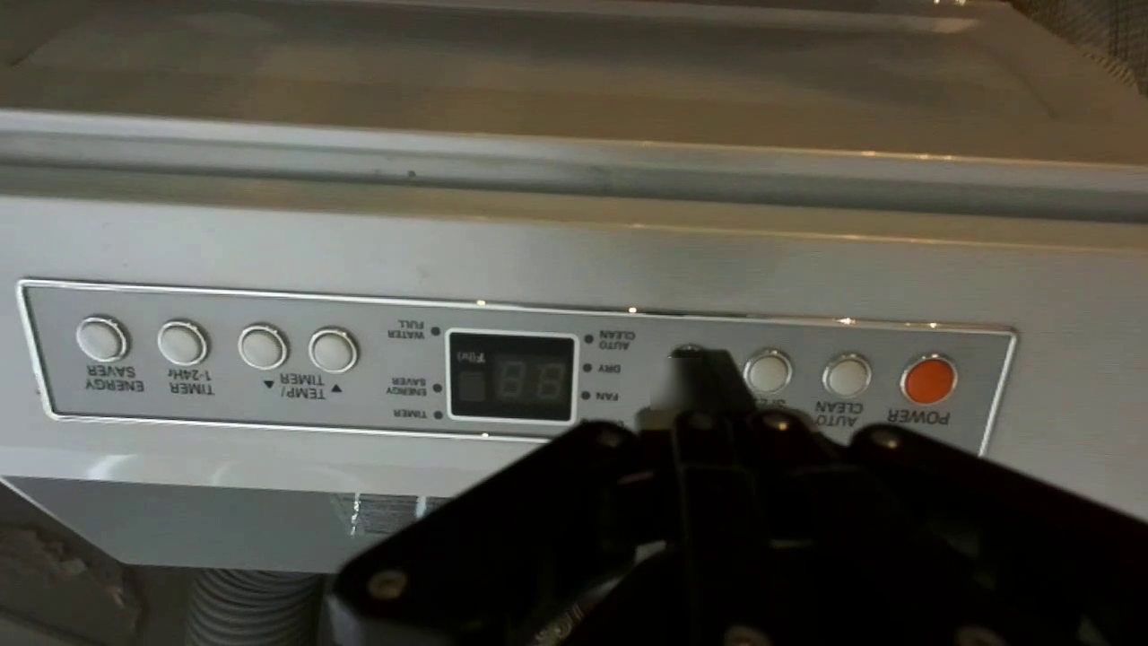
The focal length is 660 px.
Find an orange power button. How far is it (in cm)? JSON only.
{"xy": [929, 380], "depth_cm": 21.2}
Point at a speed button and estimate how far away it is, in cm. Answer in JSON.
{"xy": [769, 371], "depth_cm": 21.3}
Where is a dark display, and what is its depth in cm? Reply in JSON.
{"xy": [510, 376], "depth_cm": 21.4}
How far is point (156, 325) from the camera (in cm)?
21.0
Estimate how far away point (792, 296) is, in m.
0.204
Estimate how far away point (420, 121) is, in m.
0.203
